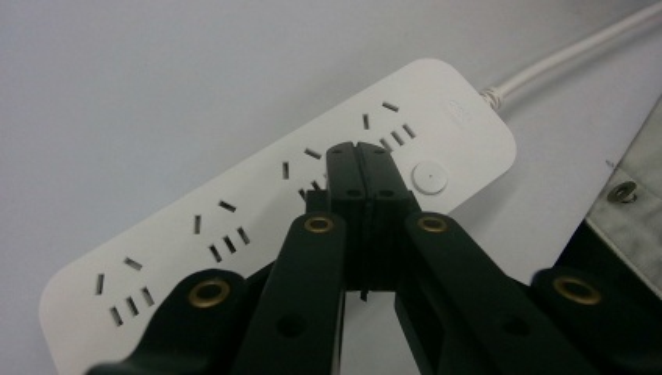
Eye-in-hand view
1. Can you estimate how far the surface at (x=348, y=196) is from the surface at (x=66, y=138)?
17.9 cm
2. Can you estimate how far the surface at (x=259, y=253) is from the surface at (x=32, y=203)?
12.8 cm
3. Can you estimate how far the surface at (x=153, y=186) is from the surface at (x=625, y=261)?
25.9 cm
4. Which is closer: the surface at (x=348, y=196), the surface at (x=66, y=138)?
the surface at (x=348, y=196)
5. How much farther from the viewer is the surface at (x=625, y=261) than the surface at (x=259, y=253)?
5.4 cm
